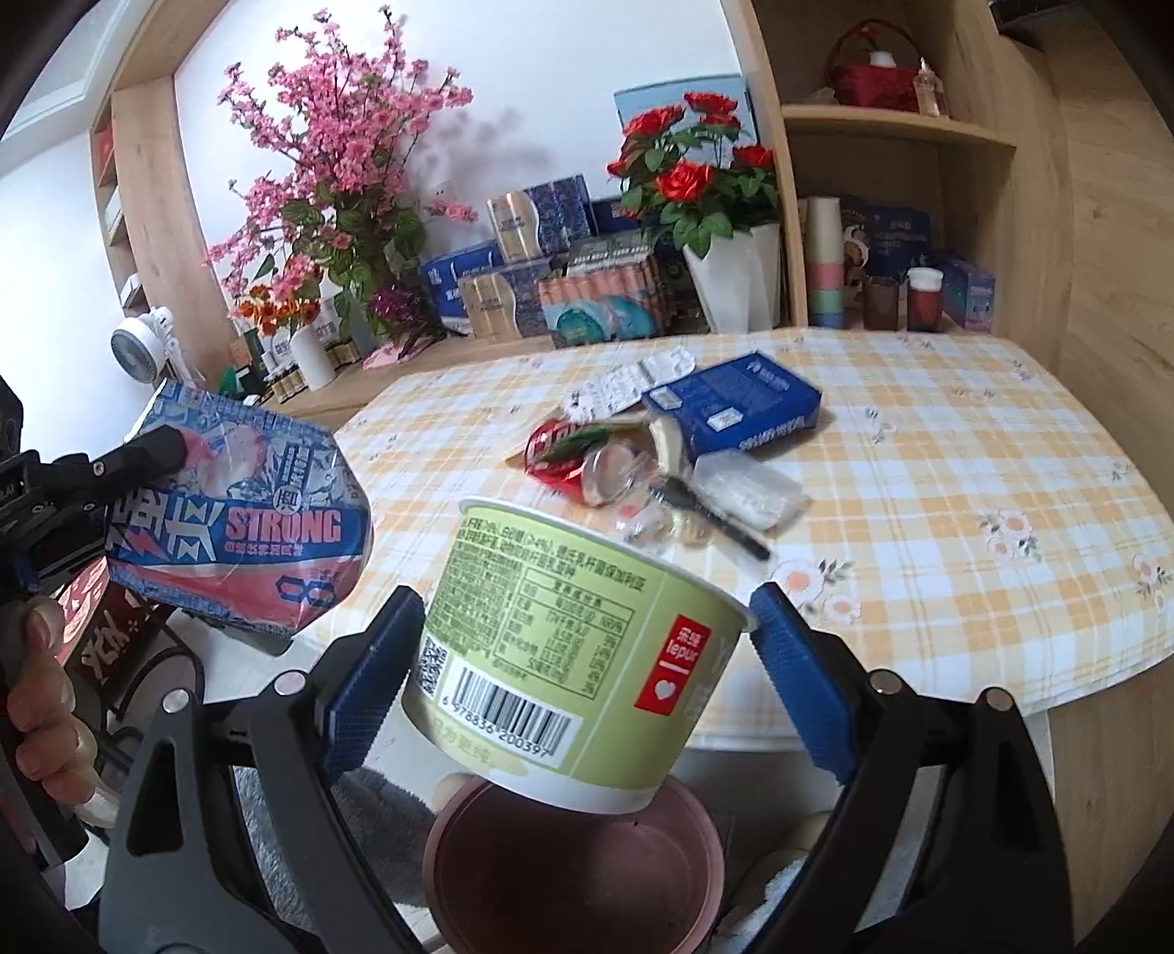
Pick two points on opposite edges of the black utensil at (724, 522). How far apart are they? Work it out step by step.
Actual span ≈ 9.6 cm
Opposite edges: (659, 483), (769, 549)
Span in pixels = √((769 - 659)² + (549 - 483)²) = 128 px
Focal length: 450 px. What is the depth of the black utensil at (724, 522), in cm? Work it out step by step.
Depth = focal length · actual span / span in pixels = 450 · 9.6 / 128 = 33.8 cm
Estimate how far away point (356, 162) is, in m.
0.589
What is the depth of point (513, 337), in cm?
98.7
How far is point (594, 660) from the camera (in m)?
0.078
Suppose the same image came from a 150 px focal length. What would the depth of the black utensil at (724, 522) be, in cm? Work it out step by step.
Depth = focal length · actual span / span in pixels = 150 · 9.6 / 128 = 11.2 cm
